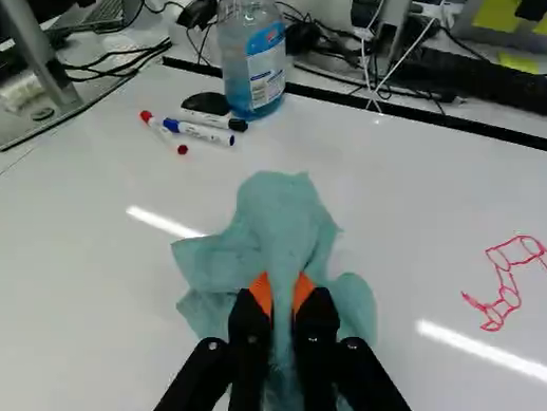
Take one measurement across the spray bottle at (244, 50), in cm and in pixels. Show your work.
Actual size ≈ 9.8 cm
Opposite edges: (220, 52), (286, 49)
Size in pixels = √((286 − 220)² + (52 − 49)²) = 66 px
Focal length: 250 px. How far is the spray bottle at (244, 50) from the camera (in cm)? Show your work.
Depth = focal length × actual size ÷ size in pixels = 250 × 9.8 ÷ 66 = 37.1 cm
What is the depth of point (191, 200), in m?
0.33
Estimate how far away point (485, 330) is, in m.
0.24
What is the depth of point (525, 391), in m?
0.21
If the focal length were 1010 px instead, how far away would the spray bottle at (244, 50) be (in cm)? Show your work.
Depth = focal length × actual size ÷ size in pixels = 1010 × 9.8 ÷ 66 = 150.0 cm
